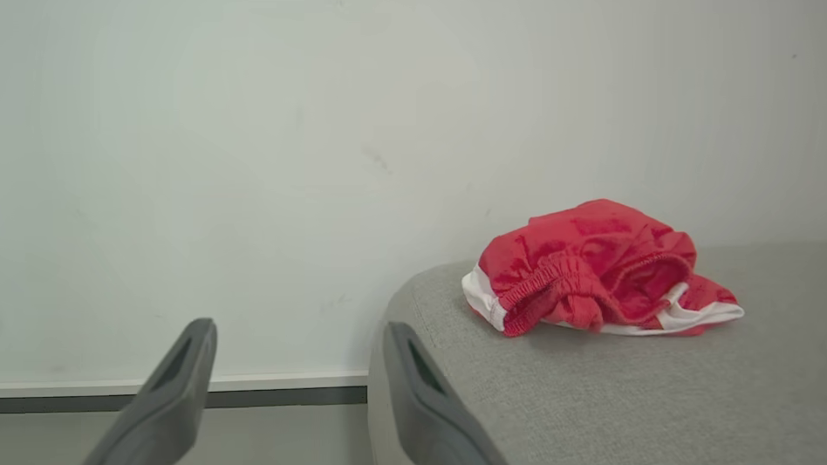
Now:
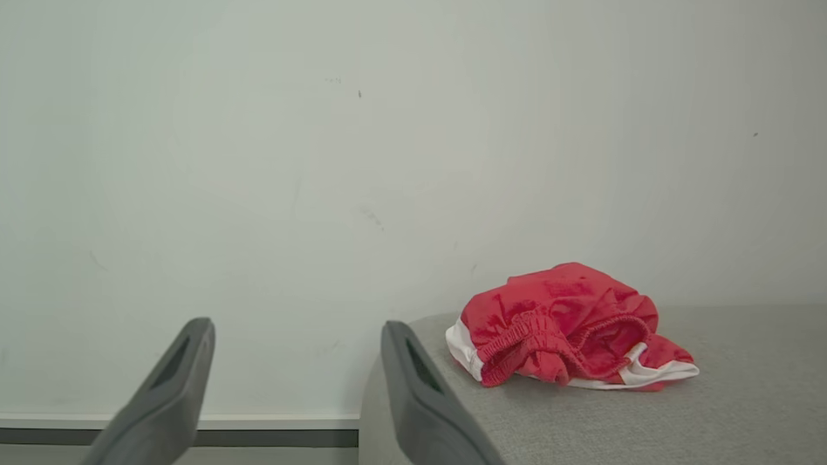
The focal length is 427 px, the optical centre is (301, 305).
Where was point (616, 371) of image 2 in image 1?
[653, 314]
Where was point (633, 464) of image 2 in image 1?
[678, 415]
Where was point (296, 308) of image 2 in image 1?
[297, 263]
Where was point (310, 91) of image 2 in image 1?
[304, 17]
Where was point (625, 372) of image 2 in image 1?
[664, 316]
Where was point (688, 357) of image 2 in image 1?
[731, 297]
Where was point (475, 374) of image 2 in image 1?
[497, 324]
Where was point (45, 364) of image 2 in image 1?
[39, 331]
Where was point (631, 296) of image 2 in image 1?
[667, 233]
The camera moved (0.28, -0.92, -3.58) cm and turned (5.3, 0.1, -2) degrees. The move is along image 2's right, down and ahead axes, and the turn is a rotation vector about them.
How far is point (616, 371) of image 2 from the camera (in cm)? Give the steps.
Match in image 1: (653, 314)
Lens distortion: too large to triangulate
Depth ≈ 33.9 cm
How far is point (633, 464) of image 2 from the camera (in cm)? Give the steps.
Match in image 1: (678, 415)
Lens distortion: too large to triangulate
Depth ≈ 27.9 cm
